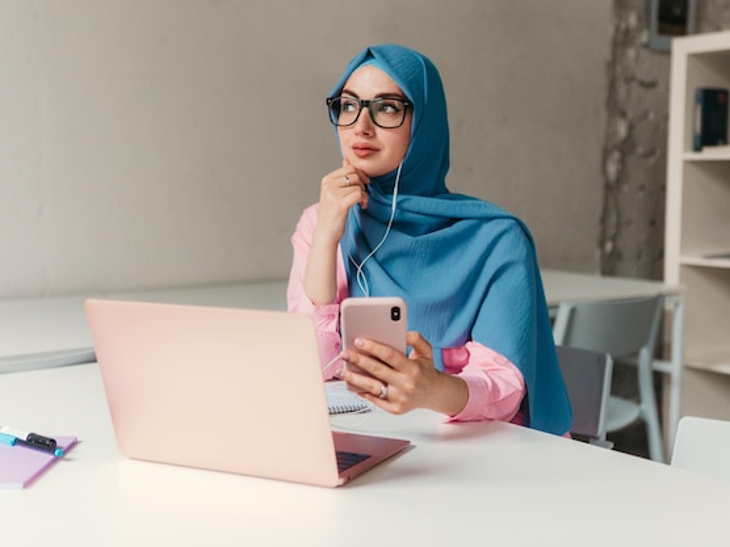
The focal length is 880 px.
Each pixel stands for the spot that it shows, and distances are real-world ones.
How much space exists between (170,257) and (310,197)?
544 mm

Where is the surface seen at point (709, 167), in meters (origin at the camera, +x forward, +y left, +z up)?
(3.31, -1.29, 0.40)

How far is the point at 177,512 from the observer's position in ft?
3.00

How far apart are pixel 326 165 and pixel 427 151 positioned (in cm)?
154

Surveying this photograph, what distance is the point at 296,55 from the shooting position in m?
2.91

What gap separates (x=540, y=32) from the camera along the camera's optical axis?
140 inches

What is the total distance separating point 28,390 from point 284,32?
1739 millimetres

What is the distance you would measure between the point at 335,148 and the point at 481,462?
2092 mm

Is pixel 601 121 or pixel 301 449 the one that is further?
pixel 601 121

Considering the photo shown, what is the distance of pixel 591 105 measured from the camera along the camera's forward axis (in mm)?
3767

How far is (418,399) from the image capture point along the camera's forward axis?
1115 millimetres

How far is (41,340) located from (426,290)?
88 centimetres

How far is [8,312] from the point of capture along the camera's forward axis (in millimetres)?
2234

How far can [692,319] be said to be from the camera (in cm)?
334

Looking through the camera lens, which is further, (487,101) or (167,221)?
(487,101)

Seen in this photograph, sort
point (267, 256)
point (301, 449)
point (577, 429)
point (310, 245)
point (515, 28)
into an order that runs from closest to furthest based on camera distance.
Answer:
point (301, 449) → point (310, 245) → point (577, 429) → point (267, 256) → point (515, 28)

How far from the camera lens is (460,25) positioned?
3.30 m

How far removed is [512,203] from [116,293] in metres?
1.66

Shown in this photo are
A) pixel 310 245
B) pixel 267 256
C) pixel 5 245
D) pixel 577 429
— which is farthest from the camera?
pixel 267 256

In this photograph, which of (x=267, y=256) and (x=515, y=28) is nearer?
(x=267, y=256)

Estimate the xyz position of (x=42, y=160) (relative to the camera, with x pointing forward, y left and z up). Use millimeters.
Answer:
(2451, 899, 315)

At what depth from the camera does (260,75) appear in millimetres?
2838

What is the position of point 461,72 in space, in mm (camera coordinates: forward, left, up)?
(3324, -362, 755)
